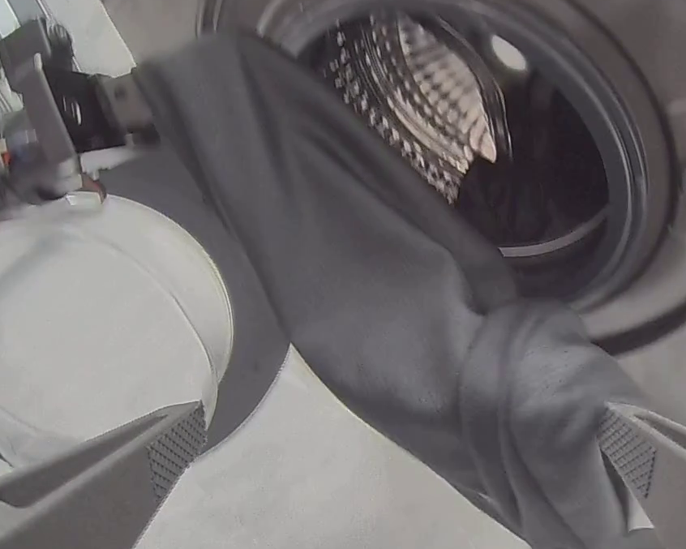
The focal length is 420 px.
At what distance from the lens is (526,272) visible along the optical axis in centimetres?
39.7

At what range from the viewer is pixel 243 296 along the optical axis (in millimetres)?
466

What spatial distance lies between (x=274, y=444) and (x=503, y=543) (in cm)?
46.1

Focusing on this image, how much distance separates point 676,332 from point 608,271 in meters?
0.085

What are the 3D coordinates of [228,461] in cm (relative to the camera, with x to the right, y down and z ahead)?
(-23.4, 38.2, 83.5)

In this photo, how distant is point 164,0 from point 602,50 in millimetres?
348

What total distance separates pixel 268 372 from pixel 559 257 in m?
0.359

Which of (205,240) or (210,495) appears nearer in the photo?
(205,240)

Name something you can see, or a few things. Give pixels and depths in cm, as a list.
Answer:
- drum (552, 173): 48.5 cm

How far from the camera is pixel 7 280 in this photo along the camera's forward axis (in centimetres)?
33.1

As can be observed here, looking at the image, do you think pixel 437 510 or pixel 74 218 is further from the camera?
pixel 437 510

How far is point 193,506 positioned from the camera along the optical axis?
79.0cm

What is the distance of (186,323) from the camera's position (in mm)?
371

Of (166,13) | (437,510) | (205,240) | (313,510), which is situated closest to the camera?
(166,13)

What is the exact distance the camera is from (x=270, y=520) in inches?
27.55

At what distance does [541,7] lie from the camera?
170 millimetres

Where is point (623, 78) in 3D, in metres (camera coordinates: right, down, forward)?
(0.146, -0.098, 0.173)

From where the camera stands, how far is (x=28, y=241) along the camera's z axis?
13.37 inches
